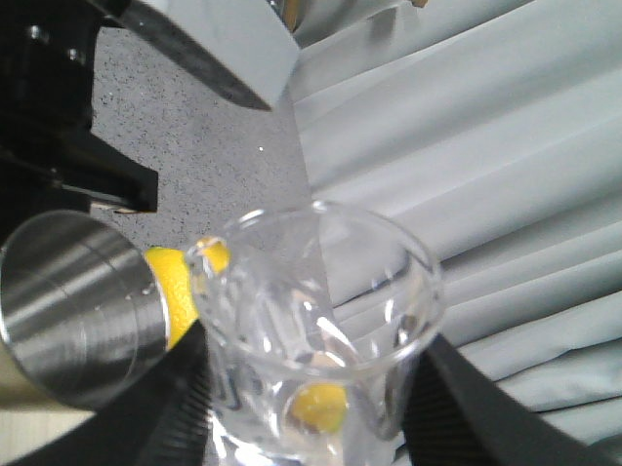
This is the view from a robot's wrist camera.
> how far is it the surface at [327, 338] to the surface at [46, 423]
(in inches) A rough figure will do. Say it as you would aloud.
eight inches
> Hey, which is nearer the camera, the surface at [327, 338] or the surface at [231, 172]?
the surface at [327, 338]
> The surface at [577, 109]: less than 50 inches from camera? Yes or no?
yes
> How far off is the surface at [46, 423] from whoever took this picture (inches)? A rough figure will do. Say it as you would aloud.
nine inches
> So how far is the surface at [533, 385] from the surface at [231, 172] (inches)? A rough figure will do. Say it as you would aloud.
sixteen inches
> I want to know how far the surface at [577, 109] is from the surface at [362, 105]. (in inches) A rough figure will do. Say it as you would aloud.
twelve inches
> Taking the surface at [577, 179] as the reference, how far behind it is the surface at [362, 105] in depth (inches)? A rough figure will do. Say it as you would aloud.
seven inches
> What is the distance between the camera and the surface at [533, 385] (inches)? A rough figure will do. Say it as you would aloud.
twenty inches
